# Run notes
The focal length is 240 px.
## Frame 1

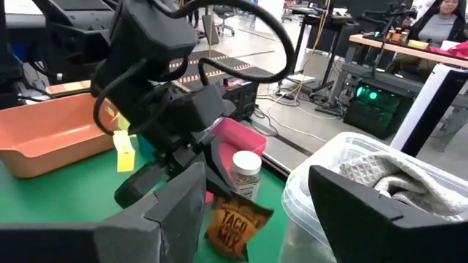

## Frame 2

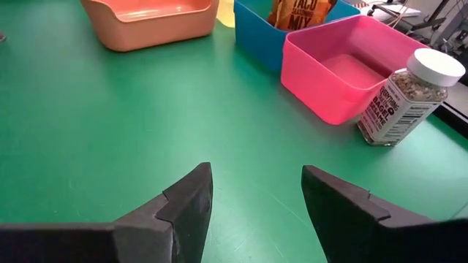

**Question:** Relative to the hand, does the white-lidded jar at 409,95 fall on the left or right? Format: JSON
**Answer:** {"answer": "right"}

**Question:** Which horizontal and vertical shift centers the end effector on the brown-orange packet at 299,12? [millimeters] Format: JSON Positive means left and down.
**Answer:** {"left_mm": -82, "down_mm": -100}

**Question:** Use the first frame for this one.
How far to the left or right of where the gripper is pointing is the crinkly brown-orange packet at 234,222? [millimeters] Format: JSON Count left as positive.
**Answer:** {"left_mm": 16}

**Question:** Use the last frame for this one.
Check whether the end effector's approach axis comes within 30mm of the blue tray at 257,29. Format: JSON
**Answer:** {"answer": false}

